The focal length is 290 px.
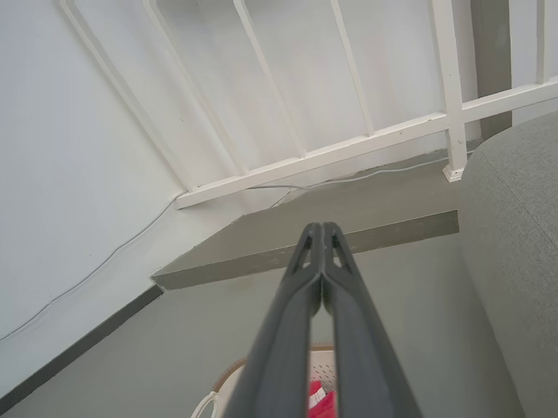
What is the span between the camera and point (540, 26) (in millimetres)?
492

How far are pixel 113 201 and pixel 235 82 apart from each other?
0.513 meters

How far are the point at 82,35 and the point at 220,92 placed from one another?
1.180ft

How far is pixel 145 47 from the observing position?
79.3cm

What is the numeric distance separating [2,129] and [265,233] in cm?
68.5

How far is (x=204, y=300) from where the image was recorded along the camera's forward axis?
863 millimetres

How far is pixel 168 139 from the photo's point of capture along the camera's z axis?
86.5 cm

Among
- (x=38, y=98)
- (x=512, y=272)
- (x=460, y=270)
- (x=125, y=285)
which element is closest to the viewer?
(x=512, y=272)

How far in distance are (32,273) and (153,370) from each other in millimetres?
425

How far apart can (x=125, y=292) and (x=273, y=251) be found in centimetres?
51.1

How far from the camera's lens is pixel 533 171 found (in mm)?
265

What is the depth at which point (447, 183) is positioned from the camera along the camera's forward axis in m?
0.687

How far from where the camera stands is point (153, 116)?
2.772ft

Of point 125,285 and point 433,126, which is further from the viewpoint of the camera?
point 125,285

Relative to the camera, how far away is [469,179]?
372 mm

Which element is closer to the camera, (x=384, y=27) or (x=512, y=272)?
(x=512, y=272)

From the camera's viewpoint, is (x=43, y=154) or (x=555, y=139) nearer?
(x=555, y=139)

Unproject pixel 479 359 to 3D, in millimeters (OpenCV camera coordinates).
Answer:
(319, 241, 413)

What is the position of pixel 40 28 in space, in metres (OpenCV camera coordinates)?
(-0.552, -0.421, 0.686)

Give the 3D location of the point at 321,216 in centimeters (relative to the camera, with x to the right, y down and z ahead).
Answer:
(12.4, 2.4, 82.5)

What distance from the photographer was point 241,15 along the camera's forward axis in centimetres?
60.9

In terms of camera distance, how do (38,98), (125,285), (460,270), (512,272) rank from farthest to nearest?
(125,285) → (38,98) → (460,270) → (512,272)

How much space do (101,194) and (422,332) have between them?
0.872 metres
